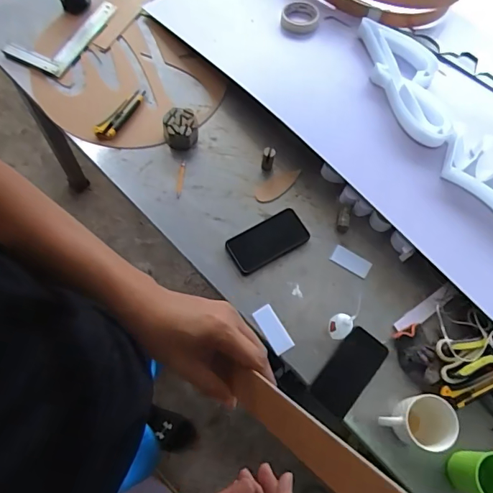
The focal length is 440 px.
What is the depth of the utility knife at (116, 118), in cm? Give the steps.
Opposite edges: (95, 135), (145, 91)
True size across the line of sight ≈ 14.6 cm
Size in pixels = √((145 - 95)² + (135 - 91)²) = 67 px
Distance = focal length × true size / size in pixels = 440 × 14.6 / 67 = 95.9 cm
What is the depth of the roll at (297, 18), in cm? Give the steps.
Opposite edges: (280, 18), (320, 18)
True size across the line of sight ≈ 9.5 cm
Size in pixels = 320 - 280 = 40 px
Distance = focal length × true size / size in pixels = 440 × 9.5 / 40 = 104.5 cm
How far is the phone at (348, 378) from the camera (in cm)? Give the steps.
Opposite edges: (373, 336), (323, 406)
True size across the line of sight ≈ 16.0 cm
Size in pixels = √((373 - 323)² + (406 - 336)²) = 86 px
Distance = focal length × true size / size in pixels = 440 × 16.0 / 86 = 81.9 cm
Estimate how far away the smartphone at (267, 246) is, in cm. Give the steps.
Opposite edges: (232, 260), (301, 222)
True size across the line of sight ≈ 16.0 cm
Size in pixels = √((301 - 232)² + (260 - 222)²) = 79 px
Distance = focal length × true size / size in pixels = 440 × 16.0 / 79 = 89.1 cm
